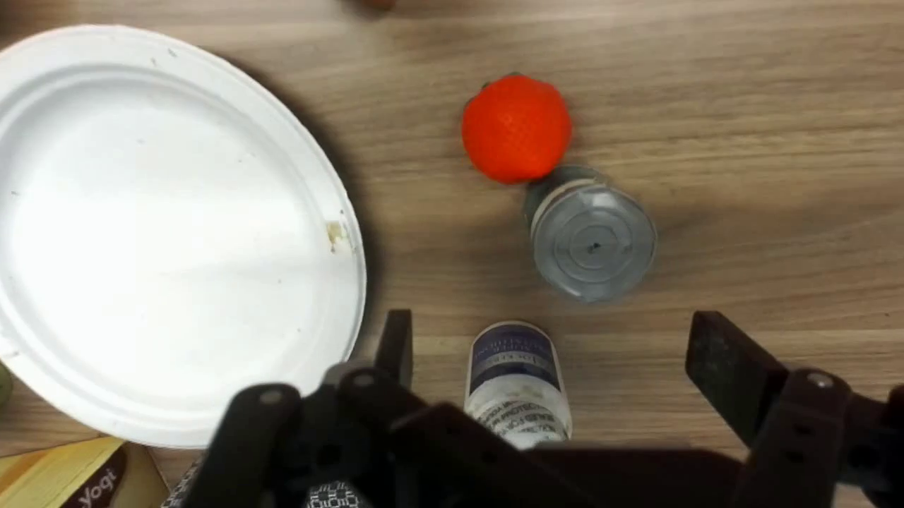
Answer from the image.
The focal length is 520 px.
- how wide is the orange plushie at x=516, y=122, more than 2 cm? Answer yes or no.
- Yes.
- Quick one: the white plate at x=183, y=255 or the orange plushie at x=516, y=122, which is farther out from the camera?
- The white plate, by depth.
